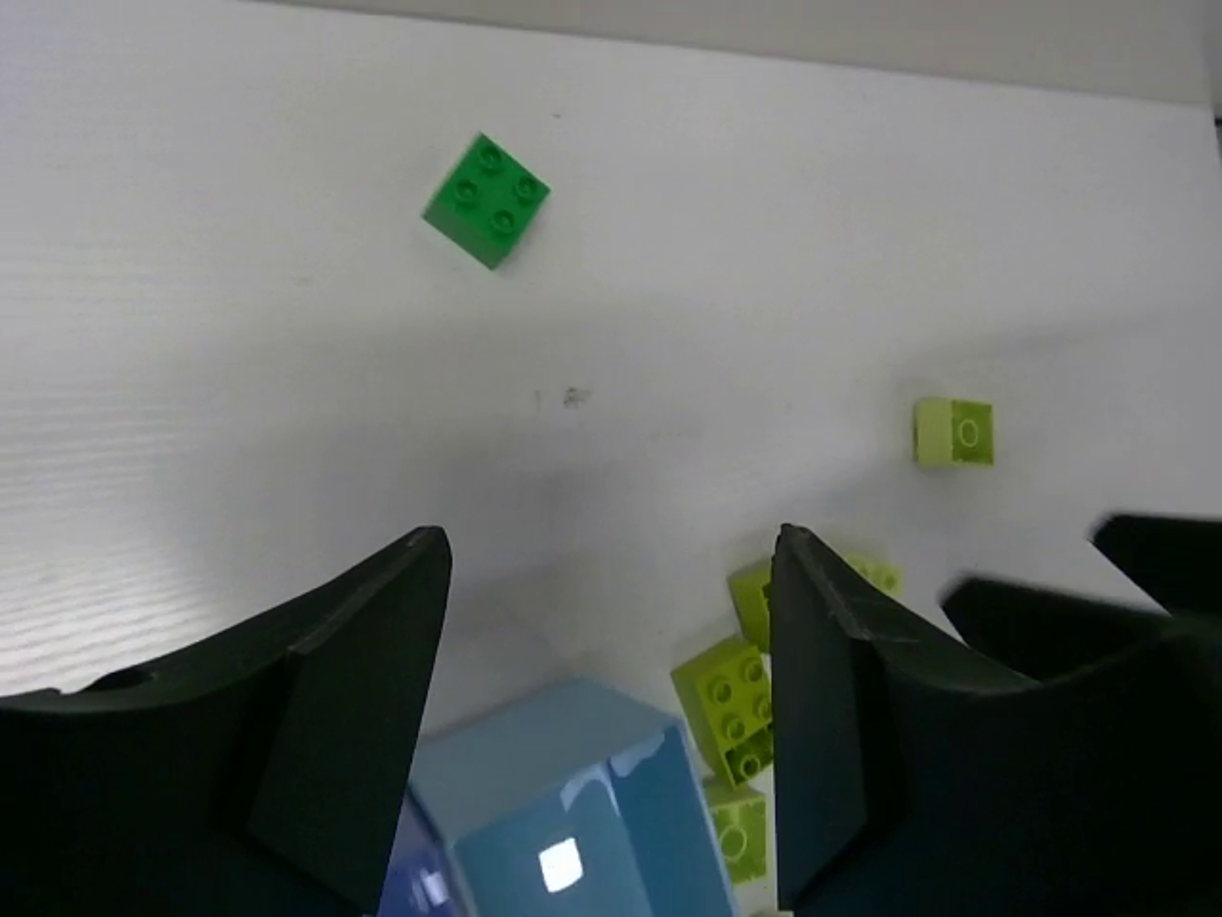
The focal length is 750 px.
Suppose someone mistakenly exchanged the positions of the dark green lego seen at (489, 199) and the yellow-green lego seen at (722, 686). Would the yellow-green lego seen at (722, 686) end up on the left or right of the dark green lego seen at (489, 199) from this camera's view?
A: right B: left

B: left

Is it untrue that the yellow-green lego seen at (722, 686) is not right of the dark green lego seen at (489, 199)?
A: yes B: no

A: yes

